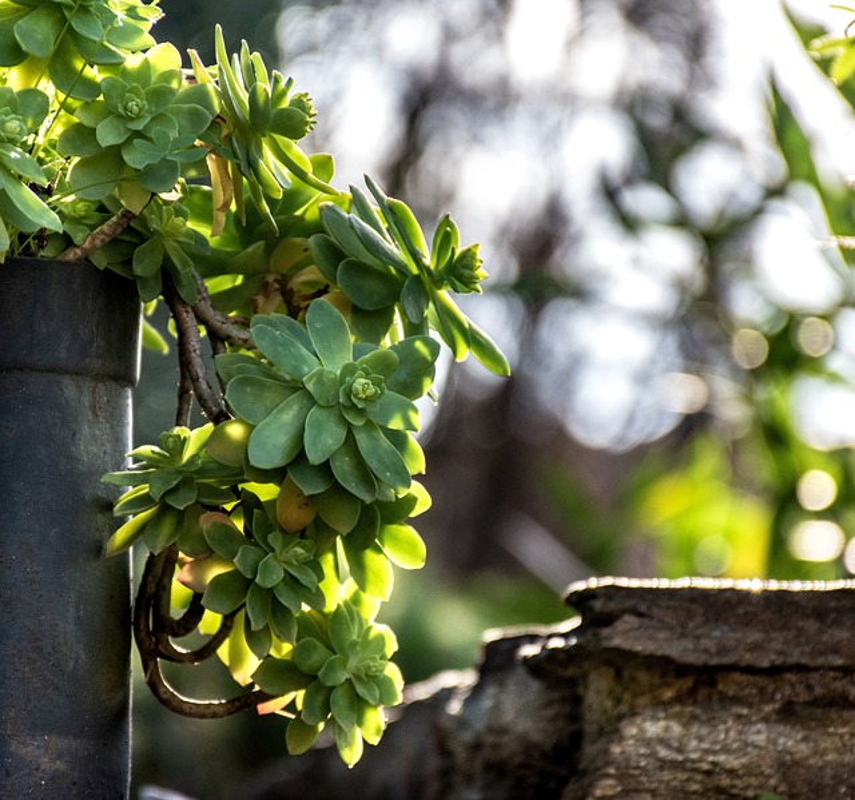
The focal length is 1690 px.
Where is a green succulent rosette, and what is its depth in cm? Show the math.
Pixel: (333, 404)
Endpoints: (253, 337), (418, 454)
Size in the image = sqrt((418 - 253)**2 + (454 - 337)**2) = 202 px
Physical size ~ 8.7 cm
Distance from the camera = focal length * physical size / size in the image = 1690 * 8.7 / 202 = 72.8 cm
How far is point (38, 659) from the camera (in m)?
0.752
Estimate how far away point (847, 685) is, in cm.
87.5
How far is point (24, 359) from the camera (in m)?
0.770
